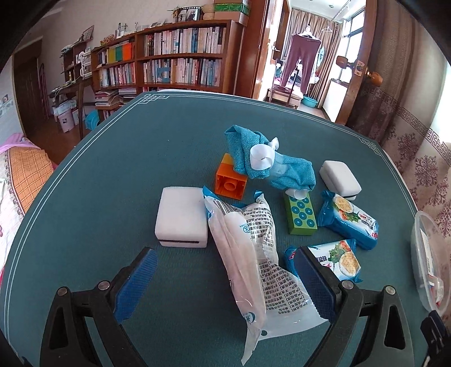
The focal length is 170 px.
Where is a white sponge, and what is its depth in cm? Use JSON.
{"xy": [182, 217], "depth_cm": 14.3}
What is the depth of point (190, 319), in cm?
11.4
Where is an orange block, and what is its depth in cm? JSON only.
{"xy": [230, 180], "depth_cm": 18.1}
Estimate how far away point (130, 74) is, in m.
1.097
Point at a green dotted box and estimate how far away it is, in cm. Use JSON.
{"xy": [300, 216], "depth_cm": 17.3}
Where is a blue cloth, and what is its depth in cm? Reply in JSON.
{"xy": [298, 172], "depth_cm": 17.9}
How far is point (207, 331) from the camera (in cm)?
10.9
